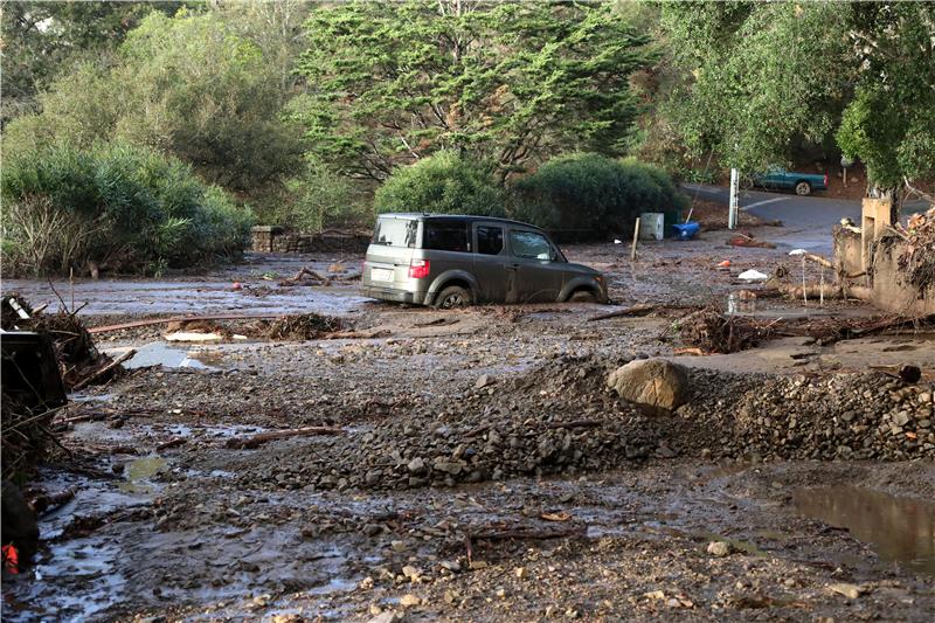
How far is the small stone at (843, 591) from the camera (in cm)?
591.8
